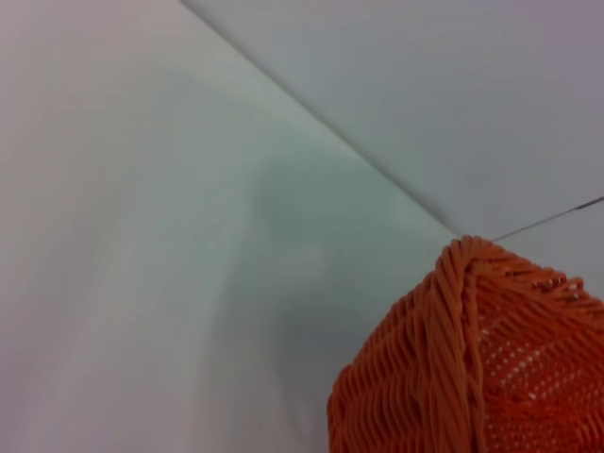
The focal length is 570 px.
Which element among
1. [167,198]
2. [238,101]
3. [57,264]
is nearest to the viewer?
[57,264]

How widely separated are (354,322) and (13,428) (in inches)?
9.69

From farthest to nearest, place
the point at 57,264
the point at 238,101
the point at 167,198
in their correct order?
the point at 238,101 → the point at 167,198 → the point at 57,264

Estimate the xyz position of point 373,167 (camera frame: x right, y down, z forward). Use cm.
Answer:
(7.2, -5.7, 53.3)

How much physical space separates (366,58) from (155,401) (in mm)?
301

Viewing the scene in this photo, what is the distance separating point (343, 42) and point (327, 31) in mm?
16

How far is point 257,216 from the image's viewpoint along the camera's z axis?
409 millimetres

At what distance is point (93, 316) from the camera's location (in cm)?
30.3

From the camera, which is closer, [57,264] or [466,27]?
[57,264]

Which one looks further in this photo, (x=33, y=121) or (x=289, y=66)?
(x=289, y=66)

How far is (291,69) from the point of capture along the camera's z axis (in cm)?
47.9

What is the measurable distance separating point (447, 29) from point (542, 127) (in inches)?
4.69

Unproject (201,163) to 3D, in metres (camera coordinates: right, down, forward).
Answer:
(-0.064, -0.045, 0.394)

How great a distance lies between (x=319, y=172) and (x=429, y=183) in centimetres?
12.7

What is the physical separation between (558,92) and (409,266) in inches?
7.22

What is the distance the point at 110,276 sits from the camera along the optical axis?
31.8 centimetres

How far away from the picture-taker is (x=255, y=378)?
1.169 feet

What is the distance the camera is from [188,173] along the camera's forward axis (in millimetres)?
383

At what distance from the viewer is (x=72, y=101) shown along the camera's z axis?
34.5cm

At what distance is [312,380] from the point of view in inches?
15.25

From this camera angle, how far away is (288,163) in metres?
0.454

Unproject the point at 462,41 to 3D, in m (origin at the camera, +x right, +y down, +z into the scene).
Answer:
(0.123, -0.139, 0.428)

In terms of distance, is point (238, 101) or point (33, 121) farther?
point (238, 101)
